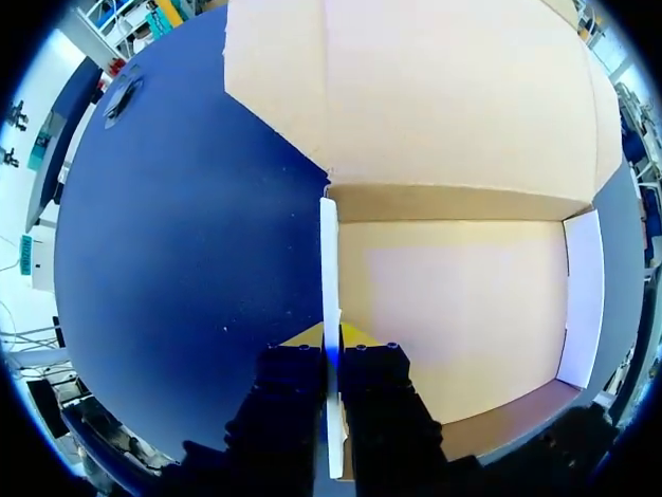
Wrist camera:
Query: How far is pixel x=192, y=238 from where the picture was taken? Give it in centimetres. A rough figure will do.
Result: 13 cm
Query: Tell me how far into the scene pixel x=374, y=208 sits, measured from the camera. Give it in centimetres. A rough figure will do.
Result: 11 cm
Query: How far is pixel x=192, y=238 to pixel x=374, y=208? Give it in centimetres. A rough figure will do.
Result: 11 cm
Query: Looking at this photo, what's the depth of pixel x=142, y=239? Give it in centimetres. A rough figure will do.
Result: 13 cm
